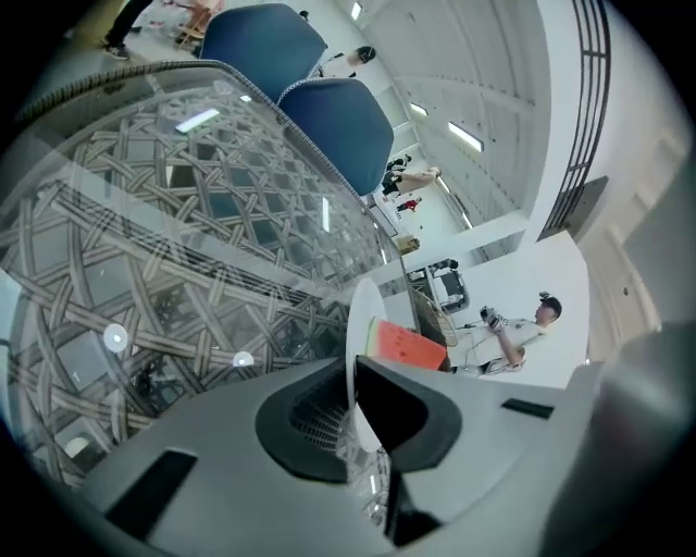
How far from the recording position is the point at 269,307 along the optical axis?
11.4 cm

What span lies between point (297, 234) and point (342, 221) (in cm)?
11.9

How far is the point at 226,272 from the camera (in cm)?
9.5

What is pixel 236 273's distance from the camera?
0.101m

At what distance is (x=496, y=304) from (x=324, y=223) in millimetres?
3346

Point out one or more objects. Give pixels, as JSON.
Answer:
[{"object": "plate", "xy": [364, 317]}]

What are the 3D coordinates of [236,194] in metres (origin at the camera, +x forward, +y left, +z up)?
(0.117, 0.098, 0.071)

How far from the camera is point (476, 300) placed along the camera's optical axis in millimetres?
2496

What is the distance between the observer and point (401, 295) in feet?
1.285

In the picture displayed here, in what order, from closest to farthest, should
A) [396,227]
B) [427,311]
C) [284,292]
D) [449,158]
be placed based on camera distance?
[284,292]
[427,311]
[396,227]
[449,158]

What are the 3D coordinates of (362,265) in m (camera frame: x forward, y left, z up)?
(0.275, -0.021, 0.018)

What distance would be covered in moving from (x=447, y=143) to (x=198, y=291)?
603.4 centimetres

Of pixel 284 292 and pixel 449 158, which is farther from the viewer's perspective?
pixel 449 158

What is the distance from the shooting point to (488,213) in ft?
11.265

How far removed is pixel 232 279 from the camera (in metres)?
0.097

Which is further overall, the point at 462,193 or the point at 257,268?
the point at 462,193

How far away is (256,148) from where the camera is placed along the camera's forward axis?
0.150m

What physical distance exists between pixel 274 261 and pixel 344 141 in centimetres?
56.7
